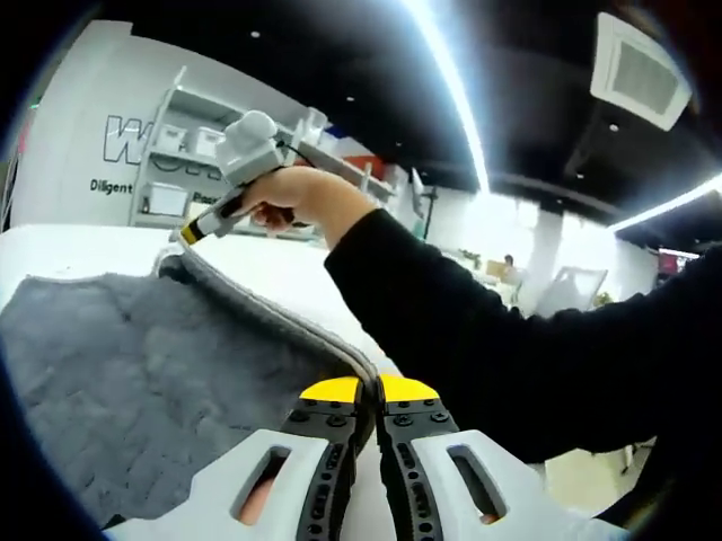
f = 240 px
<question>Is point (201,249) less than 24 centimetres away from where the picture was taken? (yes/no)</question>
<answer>no</answer>
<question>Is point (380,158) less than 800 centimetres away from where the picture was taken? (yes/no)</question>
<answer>yes</answer>
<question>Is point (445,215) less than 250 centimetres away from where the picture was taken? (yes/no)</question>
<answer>no</answer>
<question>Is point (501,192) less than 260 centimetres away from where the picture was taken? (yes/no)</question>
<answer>no</answer>
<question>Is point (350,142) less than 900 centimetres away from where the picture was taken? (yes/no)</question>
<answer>yes</answer>
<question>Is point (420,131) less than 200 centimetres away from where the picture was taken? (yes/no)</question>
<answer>no</answer>
